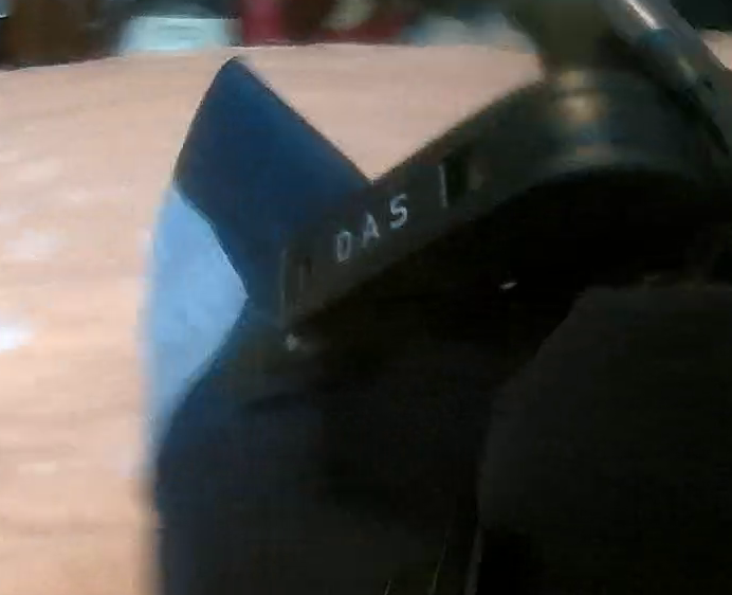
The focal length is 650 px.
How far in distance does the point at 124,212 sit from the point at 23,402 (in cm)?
20.9

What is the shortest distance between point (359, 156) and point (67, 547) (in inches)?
17.70

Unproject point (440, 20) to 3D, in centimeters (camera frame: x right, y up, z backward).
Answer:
(14.2, 64.0, -141.0)

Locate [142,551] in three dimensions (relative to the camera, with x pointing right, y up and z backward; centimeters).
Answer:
(-8.3, -8.5, -20.9)

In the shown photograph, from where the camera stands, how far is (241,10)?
1467mm

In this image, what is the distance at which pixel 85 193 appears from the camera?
48.2 cm

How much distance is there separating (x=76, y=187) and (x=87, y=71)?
1.608 ft

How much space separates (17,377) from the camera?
0.946 feet

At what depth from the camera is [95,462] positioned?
9.68 inches

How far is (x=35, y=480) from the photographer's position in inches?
9.17

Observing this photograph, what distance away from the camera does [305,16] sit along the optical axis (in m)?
1.506

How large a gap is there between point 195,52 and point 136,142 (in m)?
0.496

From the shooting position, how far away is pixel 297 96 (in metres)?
0.774

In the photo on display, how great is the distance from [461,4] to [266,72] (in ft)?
2.261

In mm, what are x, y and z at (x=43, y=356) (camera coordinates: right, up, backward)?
(-168, -25, -305)

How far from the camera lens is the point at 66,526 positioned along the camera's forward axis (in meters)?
0.215

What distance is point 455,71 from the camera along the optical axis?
98.1 cm
